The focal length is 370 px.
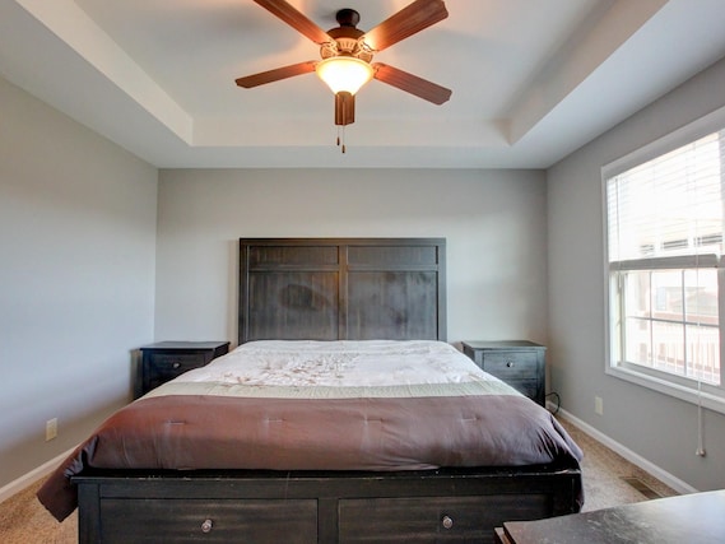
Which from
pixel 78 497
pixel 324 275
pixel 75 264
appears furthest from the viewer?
pixel 324 275

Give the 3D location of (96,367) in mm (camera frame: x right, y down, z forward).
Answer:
(-2048, 735, 2843)

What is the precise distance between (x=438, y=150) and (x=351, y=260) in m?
1.26

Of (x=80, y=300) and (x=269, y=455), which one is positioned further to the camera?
(x=80, y=300)

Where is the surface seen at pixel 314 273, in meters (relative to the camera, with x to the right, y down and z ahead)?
(-0.47, 0.01, 3.56)

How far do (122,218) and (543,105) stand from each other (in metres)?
3.39

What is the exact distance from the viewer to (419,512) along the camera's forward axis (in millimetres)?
1439

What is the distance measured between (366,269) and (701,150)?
2447 mm

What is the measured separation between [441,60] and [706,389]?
239 cm

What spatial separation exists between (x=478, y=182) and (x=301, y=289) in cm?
202

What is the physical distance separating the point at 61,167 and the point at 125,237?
0.79 m

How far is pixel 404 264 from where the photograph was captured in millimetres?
3560

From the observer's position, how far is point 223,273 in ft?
11.9

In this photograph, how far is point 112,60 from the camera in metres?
2.12

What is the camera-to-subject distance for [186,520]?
1411 mm

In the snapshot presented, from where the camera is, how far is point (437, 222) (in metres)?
3.64

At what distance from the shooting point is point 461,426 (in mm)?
1504

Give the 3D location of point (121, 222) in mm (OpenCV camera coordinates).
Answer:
(-2041, -421, 3134)

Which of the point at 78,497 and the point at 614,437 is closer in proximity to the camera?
the point at 78,497

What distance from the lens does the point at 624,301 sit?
272 centimetres

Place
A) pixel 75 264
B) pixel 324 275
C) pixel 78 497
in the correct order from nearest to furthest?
pixel 78 497, pixel 75 264, pixel 324 275

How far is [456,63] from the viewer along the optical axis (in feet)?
7.60

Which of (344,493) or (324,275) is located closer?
(344,493)
